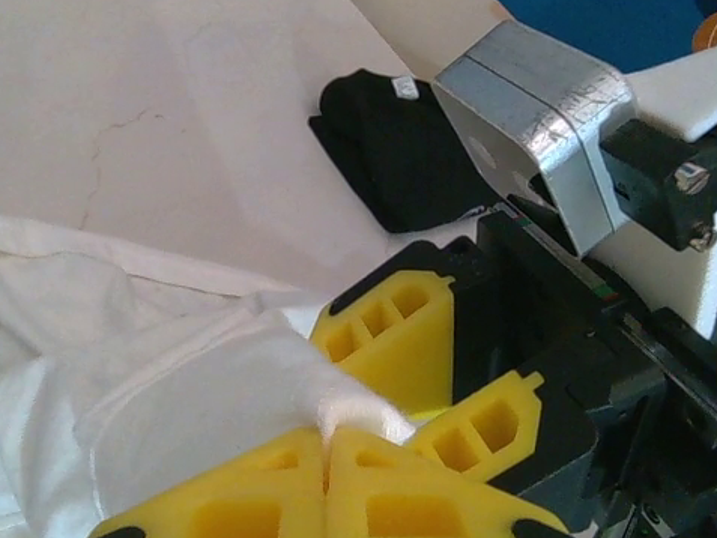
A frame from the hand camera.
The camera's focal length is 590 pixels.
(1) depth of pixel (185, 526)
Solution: Estimated at 65 mm.
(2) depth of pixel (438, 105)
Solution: Estimated at 668 mm.
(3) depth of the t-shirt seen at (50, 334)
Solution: Estimated at 305 mm.
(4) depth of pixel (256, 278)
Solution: Estimated at 436 mm.
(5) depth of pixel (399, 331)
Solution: Estimated at 168 mm.
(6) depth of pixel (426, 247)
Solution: Estimated at 184 mm.
